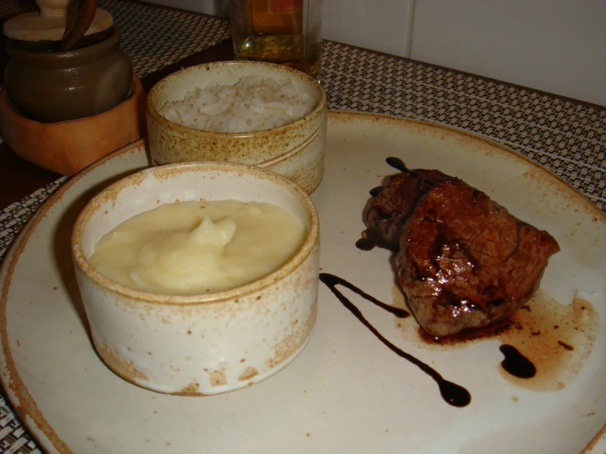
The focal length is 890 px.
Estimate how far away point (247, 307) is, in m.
0.347
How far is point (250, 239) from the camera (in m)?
0.389
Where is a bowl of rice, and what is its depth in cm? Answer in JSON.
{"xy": [240, 119], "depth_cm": 46.9}
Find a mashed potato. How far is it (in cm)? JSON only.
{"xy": [198, 246], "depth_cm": 37.2}
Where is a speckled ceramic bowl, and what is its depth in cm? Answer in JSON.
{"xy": [205, 320], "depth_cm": 34.2}
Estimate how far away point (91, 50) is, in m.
0.501
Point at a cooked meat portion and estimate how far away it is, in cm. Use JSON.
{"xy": [463, 256], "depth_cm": 40.2}
